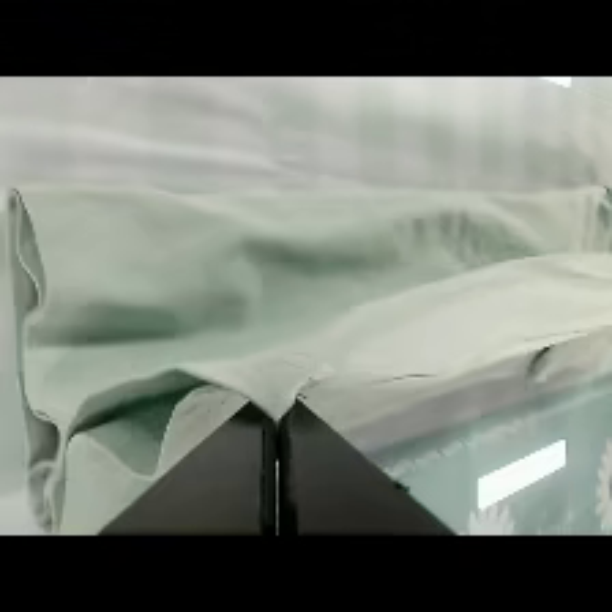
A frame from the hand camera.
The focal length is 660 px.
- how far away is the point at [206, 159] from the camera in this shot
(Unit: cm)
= 32.9
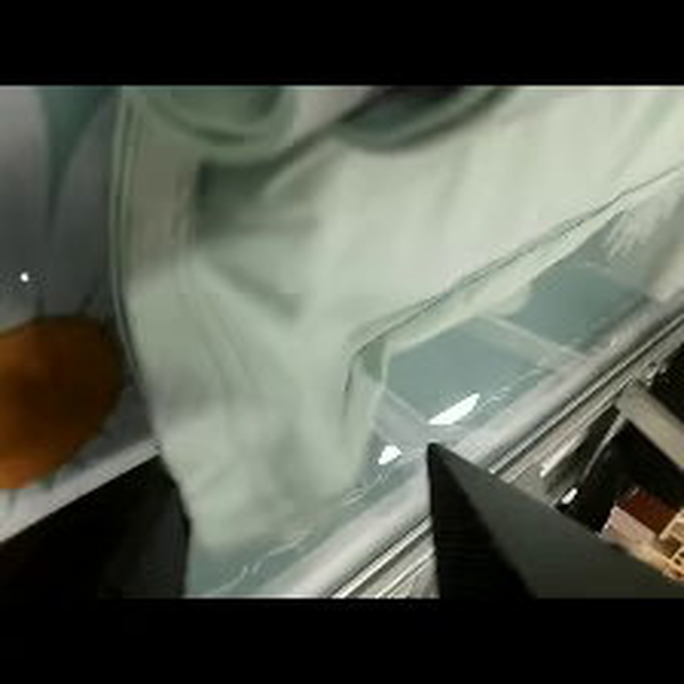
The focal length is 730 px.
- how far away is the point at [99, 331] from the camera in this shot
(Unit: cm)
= 13.5
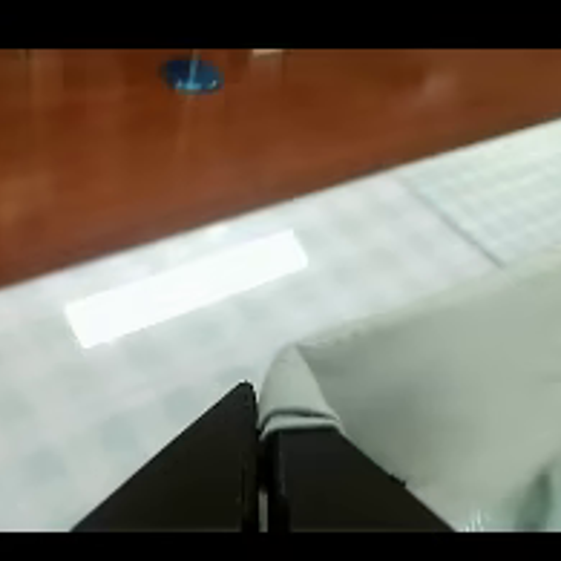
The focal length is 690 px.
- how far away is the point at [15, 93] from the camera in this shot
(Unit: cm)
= 107.0
